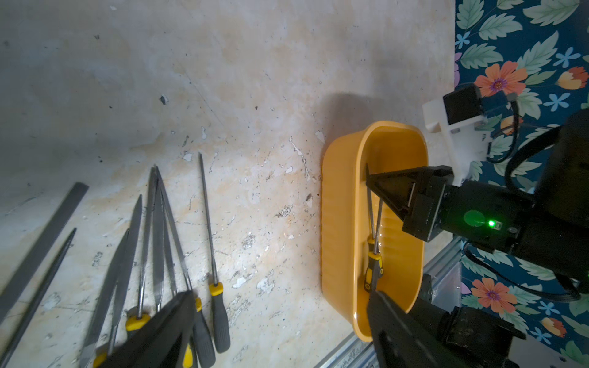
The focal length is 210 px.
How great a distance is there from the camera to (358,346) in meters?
0.34

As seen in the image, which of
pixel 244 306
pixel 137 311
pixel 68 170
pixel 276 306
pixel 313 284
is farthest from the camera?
pixel 313 284

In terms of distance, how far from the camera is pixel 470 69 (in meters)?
0.51

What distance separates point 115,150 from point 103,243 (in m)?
0.07

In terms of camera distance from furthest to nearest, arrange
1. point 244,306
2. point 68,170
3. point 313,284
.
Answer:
point 313,284, point 244,306, point 68,170

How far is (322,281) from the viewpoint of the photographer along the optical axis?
0.924 ft

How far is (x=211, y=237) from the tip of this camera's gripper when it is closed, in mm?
126

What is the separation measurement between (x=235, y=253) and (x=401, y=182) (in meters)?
0.20

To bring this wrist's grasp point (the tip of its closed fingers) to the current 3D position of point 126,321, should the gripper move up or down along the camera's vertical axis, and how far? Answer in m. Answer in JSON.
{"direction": "down", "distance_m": 0.051}

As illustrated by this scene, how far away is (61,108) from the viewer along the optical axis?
0.14 metres

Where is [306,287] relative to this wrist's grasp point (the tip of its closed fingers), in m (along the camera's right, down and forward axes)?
(0.027, 0.077, 0.178)

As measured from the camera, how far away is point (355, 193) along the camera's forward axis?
8.32 inches

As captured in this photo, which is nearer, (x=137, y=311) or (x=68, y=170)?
(x=68, y=170)

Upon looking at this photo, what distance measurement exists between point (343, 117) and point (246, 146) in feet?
0.51

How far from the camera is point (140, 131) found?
0.16m

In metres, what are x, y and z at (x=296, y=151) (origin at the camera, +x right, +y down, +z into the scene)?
(0.013, -0.037, 0.250)

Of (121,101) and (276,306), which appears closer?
(121,101)

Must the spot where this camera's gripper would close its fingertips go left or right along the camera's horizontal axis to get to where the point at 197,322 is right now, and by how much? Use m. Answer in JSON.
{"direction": "left", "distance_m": 0.034}

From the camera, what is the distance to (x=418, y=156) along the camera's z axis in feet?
0.97

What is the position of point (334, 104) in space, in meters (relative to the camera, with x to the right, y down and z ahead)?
(0.066, -0.102, 0.281)

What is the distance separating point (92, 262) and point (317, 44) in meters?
0.31

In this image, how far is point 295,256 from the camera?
0.852 ft

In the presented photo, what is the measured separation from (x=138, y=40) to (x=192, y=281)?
0.20 metres

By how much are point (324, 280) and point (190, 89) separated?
25.9 centimetres

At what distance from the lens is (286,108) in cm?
23.9

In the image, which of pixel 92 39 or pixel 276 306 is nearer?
pixel 92 39

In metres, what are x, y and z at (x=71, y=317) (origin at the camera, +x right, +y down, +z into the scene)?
(-0.156, 0.090, 0.148)
